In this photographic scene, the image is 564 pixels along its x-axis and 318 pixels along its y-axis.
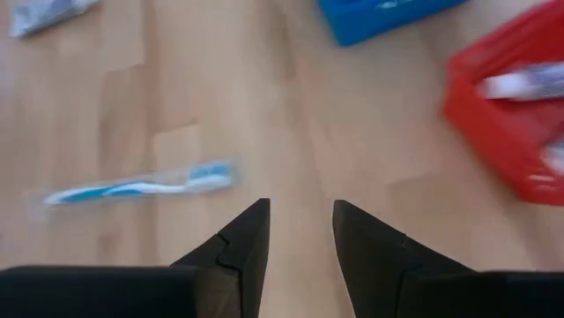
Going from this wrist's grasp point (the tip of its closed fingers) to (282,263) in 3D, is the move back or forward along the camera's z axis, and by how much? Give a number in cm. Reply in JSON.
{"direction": "forward", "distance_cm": 9.5}

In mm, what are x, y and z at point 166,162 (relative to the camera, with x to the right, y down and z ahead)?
(-94, 2, 240)

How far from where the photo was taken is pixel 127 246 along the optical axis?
224 millimetres

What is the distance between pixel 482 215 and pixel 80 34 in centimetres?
39.9

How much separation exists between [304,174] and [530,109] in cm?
17.2

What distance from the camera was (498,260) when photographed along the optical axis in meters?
0.187

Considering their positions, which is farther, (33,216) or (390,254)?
(33,216)

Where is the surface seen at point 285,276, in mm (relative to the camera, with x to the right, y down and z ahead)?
(5, 82, 202)

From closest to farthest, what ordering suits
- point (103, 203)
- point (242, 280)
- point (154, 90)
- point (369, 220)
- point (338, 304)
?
point (242, 280) → point (369, 220) → point (338, 304) → point (103, 203) → point (154, 90)

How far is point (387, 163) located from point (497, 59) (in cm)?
10.3

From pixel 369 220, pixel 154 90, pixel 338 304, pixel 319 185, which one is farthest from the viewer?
pixel 154 90

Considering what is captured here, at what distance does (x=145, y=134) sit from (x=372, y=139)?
0.192 metres

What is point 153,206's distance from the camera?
0.231m

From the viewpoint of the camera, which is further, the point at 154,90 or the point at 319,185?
the point at 154,90

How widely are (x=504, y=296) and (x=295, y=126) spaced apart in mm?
203

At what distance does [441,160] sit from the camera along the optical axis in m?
0.210

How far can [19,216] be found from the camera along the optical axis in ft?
0.806

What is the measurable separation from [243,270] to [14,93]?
35.4 centimetres

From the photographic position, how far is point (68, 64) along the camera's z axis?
28.6 cm

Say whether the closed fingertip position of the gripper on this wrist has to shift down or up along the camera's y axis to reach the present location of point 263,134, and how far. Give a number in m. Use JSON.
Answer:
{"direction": "up", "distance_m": 0.039}

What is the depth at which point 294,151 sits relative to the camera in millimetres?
227

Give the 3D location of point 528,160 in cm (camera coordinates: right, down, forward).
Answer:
(14.5, 0.0, 16.5)

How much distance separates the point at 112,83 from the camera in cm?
27.2

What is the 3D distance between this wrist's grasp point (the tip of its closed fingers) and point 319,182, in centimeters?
11.0

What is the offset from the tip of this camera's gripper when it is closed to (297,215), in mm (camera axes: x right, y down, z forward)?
(3, 22, 104)

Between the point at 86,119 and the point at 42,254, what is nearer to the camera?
the point at 42,254

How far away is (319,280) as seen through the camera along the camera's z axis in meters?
0.198
